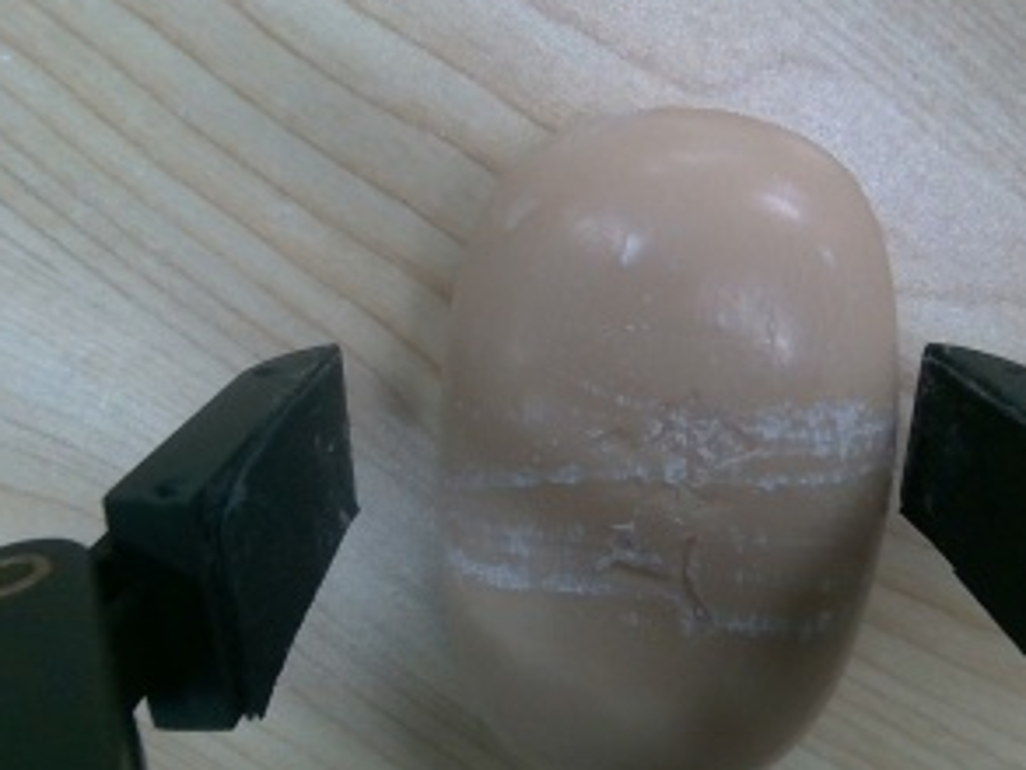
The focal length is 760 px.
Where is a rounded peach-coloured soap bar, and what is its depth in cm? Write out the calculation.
Position in the image: (674, 369)
Endpoints: (447, 439), (892, 453)
Span in pixels = √((892 − 447)² + (453 − 439)²) = 445 px
Real span ≈ 4.6 cm
Distance = focal length × real span / span in pixels = 760 × 4.6 / 445 = 7.9 cm
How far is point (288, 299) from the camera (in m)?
0.111
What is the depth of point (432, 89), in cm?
10.5
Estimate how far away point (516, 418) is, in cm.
7.5
